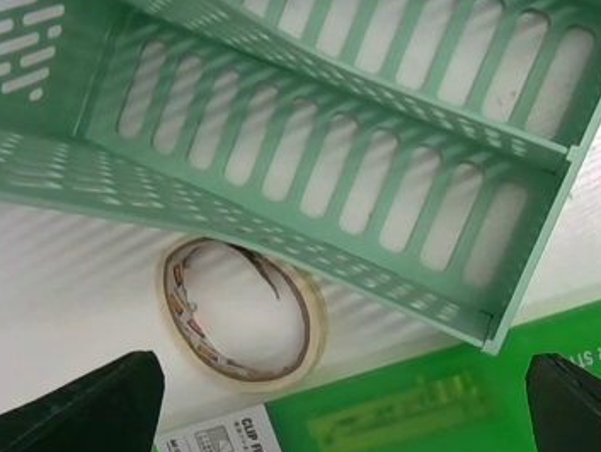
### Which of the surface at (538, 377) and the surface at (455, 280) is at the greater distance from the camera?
Probably the surface at (455, 280).

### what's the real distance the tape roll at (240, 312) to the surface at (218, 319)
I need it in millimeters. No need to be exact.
14 millimetres or so.

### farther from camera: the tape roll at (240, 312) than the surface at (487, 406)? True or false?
True

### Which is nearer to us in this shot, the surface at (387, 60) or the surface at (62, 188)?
The closer one is the surface at (62, 188).

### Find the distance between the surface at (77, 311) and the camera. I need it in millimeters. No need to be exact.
I'd estimate 408 millimetres.

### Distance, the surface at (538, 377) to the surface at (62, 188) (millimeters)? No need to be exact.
Looks like 167 millimetres.

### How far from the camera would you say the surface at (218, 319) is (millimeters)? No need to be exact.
That's 380 millimetres.

